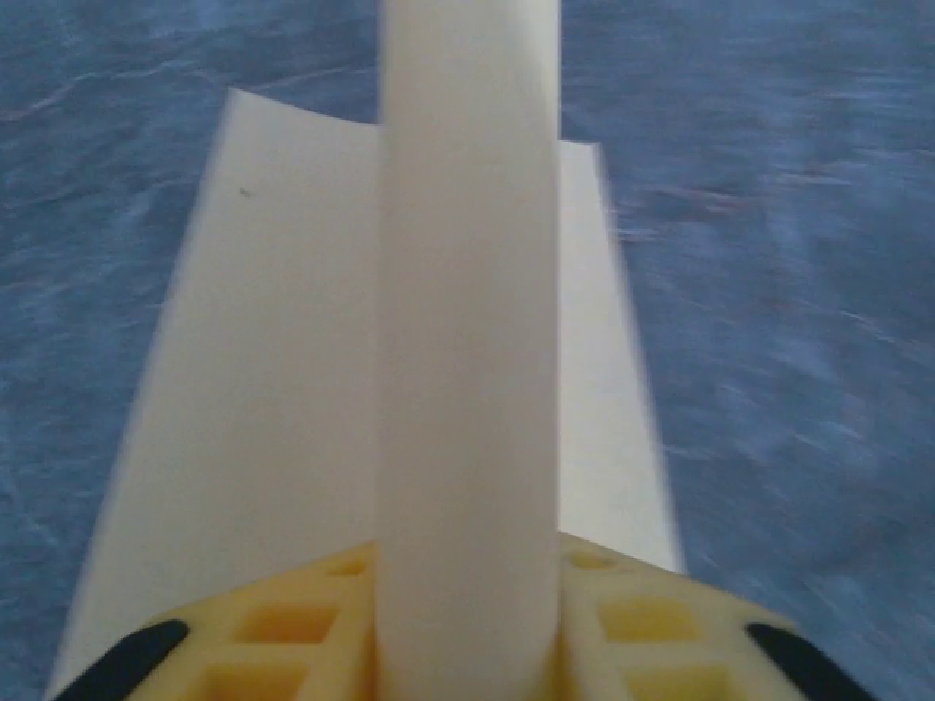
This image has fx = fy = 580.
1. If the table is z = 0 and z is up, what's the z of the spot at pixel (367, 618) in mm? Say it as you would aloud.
forty-nine millimetres
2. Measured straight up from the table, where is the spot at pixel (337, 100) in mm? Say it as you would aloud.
zero millimetres
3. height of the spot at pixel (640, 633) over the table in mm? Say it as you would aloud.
fifty-one millimetres
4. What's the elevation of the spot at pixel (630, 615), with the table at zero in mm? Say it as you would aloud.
fifty-one millimetres
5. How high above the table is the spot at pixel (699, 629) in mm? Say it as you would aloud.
fifty-seven millimetres
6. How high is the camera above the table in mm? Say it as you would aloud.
one hundred thirteen millimetres
